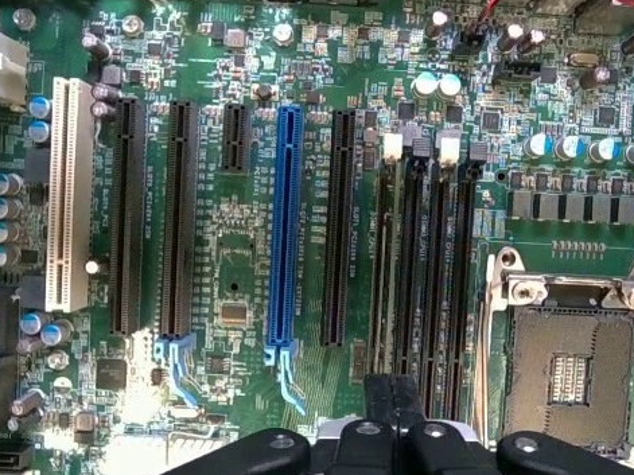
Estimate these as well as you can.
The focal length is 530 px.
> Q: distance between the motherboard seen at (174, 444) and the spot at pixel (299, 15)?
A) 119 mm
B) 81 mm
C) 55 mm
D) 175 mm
D)
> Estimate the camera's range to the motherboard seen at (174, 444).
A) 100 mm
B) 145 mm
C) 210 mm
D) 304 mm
C)
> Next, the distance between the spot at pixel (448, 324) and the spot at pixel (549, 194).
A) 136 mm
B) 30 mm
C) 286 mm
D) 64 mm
D)
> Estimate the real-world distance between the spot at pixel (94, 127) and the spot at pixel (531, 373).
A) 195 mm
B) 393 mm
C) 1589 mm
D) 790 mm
A)
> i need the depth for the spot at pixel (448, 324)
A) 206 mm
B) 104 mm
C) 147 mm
A)
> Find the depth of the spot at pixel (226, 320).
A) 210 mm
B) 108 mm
A)
